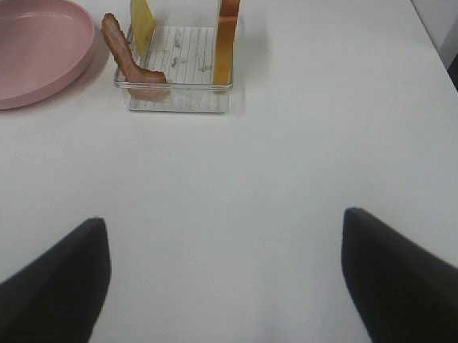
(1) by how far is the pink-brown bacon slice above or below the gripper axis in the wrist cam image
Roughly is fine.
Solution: 13 mm up.
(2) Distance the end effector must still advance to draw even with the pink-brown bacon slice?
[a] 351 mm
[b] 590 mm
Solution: [a] 351 mm
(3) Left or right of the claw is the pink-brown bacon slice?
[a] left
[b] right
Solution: [a] left
